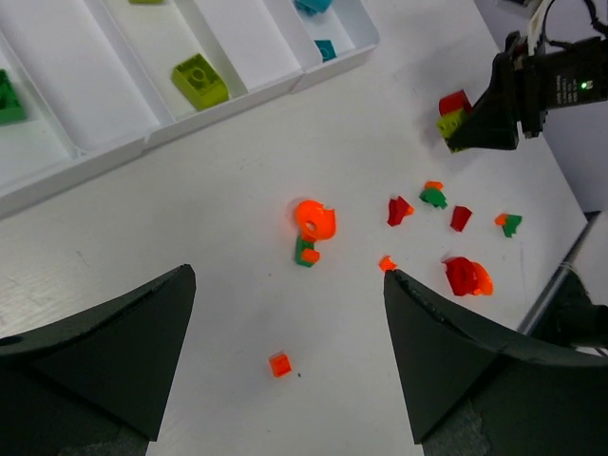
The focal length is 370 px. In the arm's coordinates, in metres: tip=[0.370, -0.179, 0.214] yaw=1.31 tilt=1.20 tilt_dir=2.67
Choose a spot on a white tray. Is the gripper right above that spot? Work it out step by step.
White tray: pixel (89, 64)
Spot straight below the gripper: (184, 303)
Offset right in the image: about -0.101 m
Offset up in the image: about 0.197 m
Image right, in the arm's axes = (cos(yaw), sin(yaw)) = (cos(1.31), sin(1.31)) = (0.258, 0.966)
Image up, in the arm's axes = (-sin(yaw), cos(yaw)) = (-0.966, 0.258)
Move = offset right * image right + offset up * image up = -0.101 * (0.258, 0.966) + 0.197 * (-0.966, 0.258) = (-0.216, -0.047) m
Goal = tip + move = (0.370, -0.179) + (-0.216, -0.047) = (0.154, -0.226) m
Distance to move = sqrt((-0.216)^2 + (-0.047)^2) = 0.221 m
Lined up (within 0.02 m)? 0.221 >= 0.02, so no
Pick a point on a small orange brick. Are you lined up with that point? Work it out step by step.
Small orange brick: pixel (279, 361)
Spot straight below the gripper: (184, 303)
Offset right in the image: about 0.092 m
Offset up in the image: about -0.050 m
Image right, in the arm's axes = (cos(yaw), sin(yaw)) = (cos(1.31), sin(1.31)) = (0.258, 0.966)
Image up, in the arm's axes = (-sin(yaw), cos(yaw)) = (-0.966, 0.258)
Move = offset right * image right + offset up * image up = 0.092 * (0.258, 0.966) + (-0.050) * (-0.966, 0.258) = (0.072, 0.076) m
Goal = tip + move = (0.370, -0.179) + (0.072, 0.076) = (0.442, -0.103) m
Distance to move = sqrt(0.072^2 + 0.076^2) = 0.105 m
Lined up (within 0.02 m)? 0.105 >= 0.02, so no
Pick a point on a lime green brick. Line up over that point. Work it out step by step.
Lime green brick: pixel (195, 76)
Spot straight below the gripper: (184, 303)
Offset right in the image: about -0.016 m, after correcting for the viewing angle (in raw pixels, the point is right of the landing spot)
Offset up in the image: about 0.206 m
Image right, in the arm's axes = (cos(yaw), sin(yaw)) = (cos(1.31), sin(1.31)) = (0.258, 0.966)
Image up, in the arm's axes = (-sin(yaw), cos(yaw)) = (-0.966, 0.258)
Move = offset right * image right + offset up * image up = -0.016 * (0.258, 0.966) + 0.206 * (-0.966, 0.258) = (-0.203, 0.038) m
Goal = tip + move = (0.370, -0.179) + (-0.203, 0.038) = (0.167, -0.141) m
Distance to move = sqrt((-0.203)^2 + 0.038^2) = 0.207 m
Lined up before the move (within 0.02 m)? 0.207 >= 0.02, so no
